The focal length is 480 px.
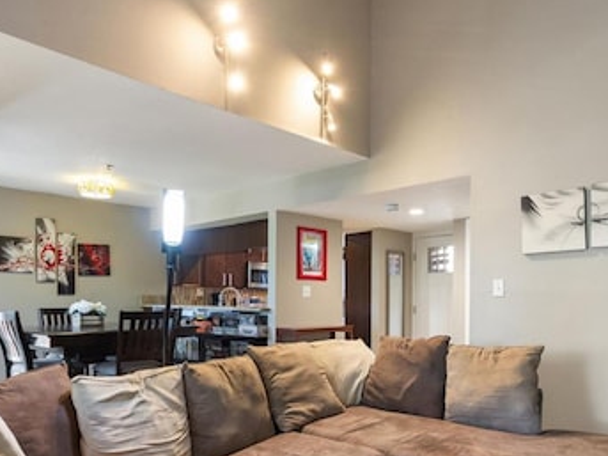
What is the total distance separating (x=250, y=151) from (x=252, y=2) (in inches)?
44.7

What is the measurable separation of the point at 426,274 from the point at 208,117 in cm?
475

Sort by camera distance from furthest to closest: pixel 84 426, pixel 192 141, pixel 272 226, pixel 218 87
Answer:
pixel 272 226
pixel 192 141
pixel 218 87
pixel 84 426

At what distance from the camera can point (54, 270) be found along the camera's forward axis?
6250 mm

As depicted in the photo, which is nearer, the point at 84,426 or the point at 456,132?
the point at 84,426

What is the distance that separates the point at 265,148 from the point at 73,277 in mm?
3813

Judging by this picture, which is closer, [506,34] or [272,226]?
[506,34]

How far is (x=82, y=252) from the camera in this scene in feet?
21.5

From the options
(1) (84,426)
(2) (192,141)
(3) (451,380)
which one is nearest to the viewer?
(1) (84,426)

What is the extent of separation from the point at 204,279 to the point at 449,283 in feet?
11.8

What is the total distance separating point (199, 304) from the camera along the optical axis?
7.27 meters

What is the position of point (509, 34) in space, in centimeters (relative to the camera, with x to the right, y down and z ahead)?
(149, -137, 370)

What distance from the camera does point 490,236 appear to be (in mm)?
3601

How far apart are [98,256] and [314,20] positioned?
4419mm

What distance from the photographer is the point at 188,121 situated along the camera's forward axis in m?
3.54

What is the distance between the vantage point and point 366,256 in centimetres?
707

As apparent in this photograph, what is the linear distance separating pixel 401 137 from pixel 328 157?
2.17 ft

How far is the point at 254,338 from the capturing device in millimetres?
5484

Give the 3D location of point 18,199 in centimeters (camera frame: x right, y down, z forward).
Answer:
(-357, -32, 607)

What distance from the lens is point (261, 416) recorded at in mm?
2413

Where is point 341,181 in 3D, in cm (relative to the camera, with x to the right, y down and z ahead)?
(36, -42, 478)

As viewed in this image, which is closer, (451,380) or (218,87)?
(451,380)

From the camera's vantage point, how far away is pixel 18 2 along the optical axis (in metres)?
2.41
